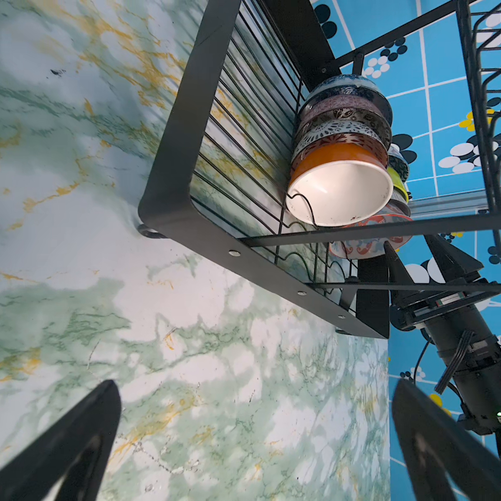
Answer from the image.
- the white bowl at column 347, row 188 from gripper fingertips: 305 mm
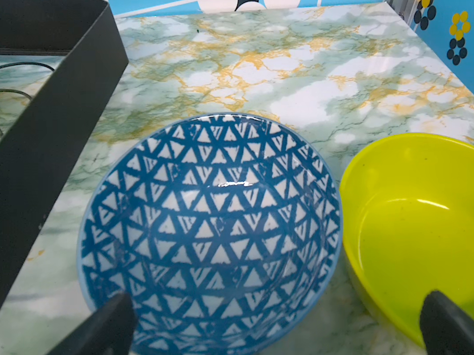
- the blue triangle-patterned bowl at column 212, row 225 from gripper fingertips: 96 mm
